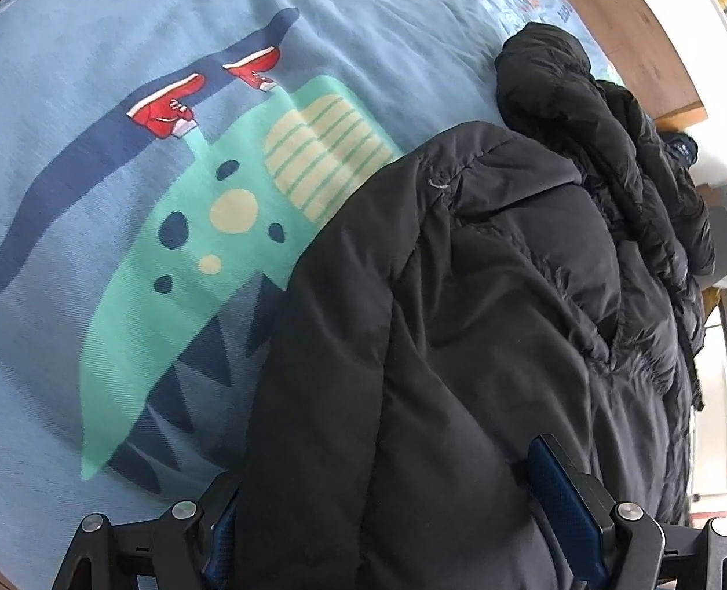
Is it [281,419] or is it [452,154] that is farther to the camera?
[452,154]

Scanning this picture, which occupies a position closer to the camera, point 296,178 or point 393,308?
point 393,308

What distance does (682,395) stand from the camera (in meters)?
0.224

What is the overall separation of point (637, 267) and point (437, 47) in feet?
0.813

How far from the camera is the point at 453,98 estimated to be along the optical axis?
230 millimetres

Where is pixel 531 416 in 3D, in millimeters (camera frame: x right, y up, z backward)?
(61, -44, -114)

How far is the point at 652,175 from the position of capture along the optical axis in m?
0.273

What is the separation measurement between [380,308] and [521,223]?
9.2cm

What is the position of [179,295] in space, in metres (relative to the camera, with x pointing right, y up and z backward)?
(-0.066, 0.002, -0.114)

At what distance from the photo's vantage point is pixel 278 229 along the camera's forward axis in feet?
0.455

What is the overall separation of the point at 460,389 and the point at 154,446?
110mm

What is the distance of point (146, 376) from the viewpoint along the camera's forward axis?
0.103m

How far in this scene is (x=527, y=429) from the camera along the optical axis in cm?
11.1

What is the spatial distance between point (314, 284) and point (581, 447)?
0.124 m

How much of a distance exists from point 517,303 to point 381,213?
0.213 ft

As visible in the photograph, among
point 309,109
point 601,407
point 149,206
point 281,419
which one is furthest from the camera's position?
point 309,109

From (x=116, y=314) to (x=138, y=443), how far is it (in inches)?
1.74

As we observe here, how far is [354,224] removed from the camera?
0.424 ft

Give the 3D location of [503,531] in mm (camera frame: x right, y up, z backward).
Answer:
(40, -70, -82)

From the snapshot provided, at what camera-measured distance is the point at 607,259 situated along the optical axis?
18.1cm

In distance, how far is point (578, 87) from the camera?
0.225m

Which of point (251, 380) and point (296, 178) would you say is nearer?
point (251, 380)

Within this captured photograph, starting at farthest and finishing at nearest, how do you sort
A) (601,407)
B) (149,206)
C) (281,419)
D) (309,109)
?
(309,109) > (601,407) > (149,206) > (281,419)
